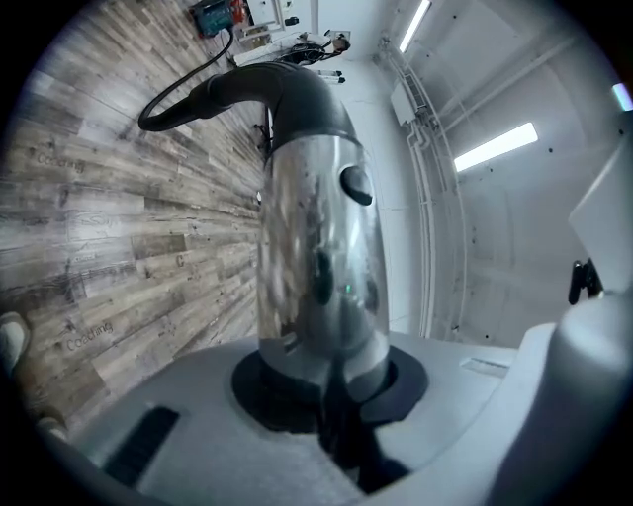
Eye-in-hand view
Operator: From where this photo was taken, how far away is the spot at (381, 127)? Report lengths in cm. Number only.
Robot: 258.6
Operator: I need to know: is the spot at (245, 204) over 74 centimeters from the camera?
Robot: yes
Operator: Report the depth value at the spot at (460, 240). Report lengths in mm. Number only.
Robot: 2253
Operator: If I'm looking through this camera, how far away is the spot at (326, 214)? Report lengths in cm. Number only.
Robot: 5.9
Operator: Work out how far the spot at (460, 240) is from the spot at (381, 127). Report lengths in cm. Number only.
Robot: 284.8
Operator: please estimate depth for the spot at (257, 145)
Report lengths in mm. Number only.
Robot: 2095
